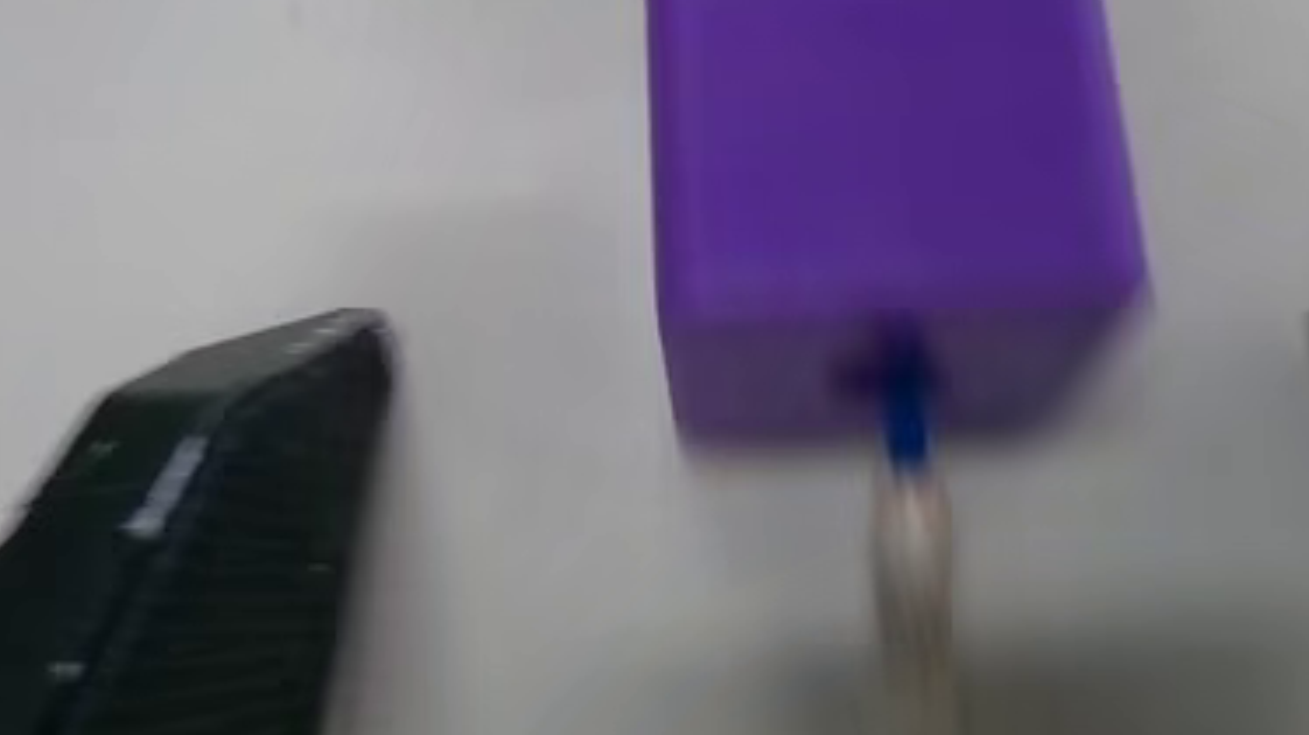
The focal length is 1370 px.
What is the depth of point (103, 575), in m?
0.062
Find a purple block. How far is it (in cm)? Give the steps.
Pixel: (887, 127)
Edge pixels: (654, 174), (1126, 150)
Size in the image = √((1126 - 654)² + (174 - 150)²) = 473 px
Physical size ≈ 2.9 cm
Depth = focal length × physical size / size in the image = 1370 × 2.9 / 473 = 8.4 cm
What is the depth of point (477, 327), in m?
0.108
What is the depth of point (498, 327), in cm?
10.8
